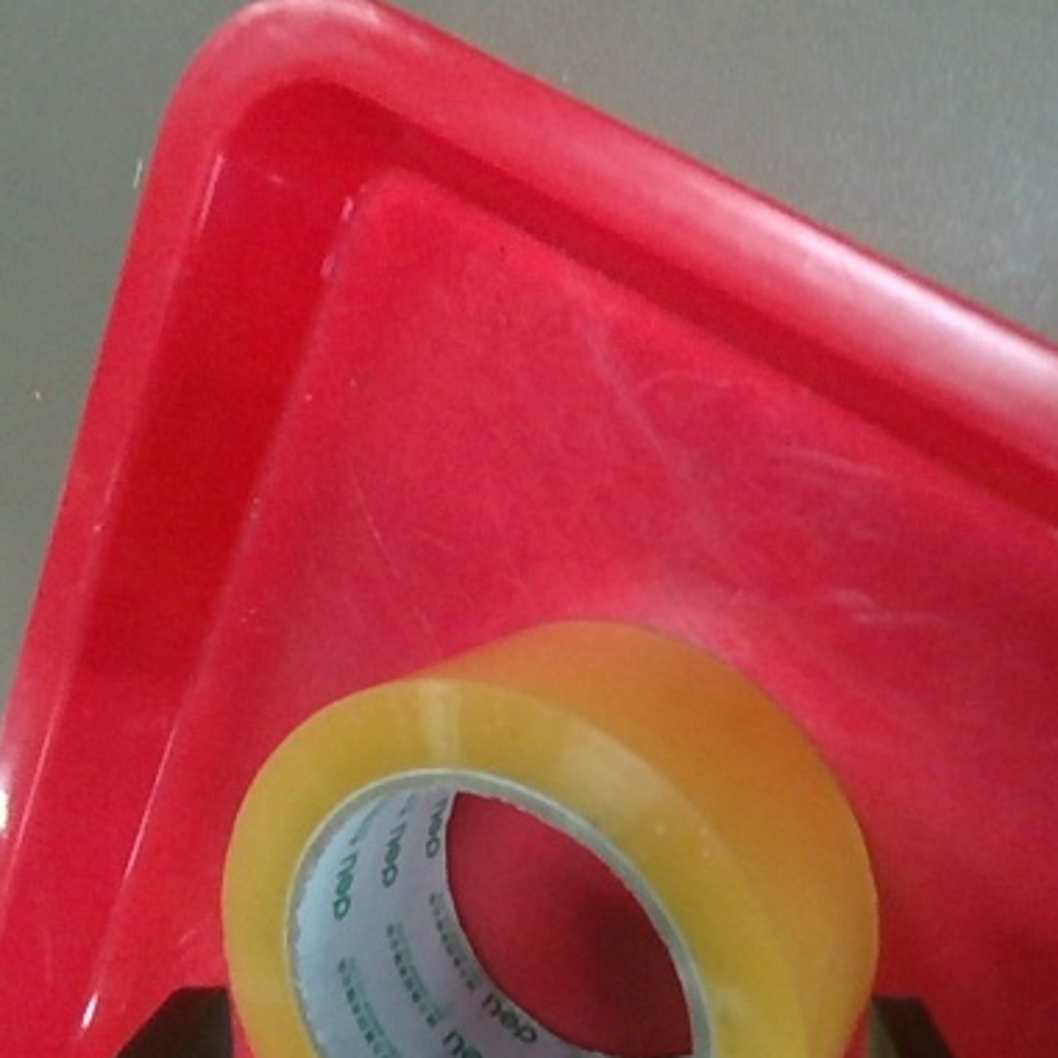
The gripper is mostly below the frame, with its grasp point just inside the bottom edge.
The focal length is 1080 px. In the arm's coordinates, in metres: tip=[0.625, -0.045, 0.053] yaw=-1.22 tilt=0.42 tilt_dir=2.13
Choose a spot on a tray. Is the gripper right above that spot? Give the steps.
Tray: at (466, 371)
Going straight down, the gripper lands at: (685, 876)
Error right in the image: about -0.046 m
Error up in the image: about 0.099 m
Image right, in the arm's axes = (cos(yaw), sin(yaw)) = (cos(-1.22), sin(-1.22)) = (0.344, -0.939)
Image up, in the arm's axes = (-sin(yaw), cos(yaw)) = (0.939, 0.344)
Move = error right * image right + error up * image up = -0.046 * (0.344, -0.939) + 0.099 * (0.939, 0.344) = (0.077, 0.077) m
Goal = tip + move = (0.625, -0.045) + (0.077, 0.077) = (0.702, 0.032) m
Length of the move = sqrt(0.077^2 + 0.077^2) = 0.109 m
Lined up (within 0.02 m)? 0.109 >= 0.02, so no
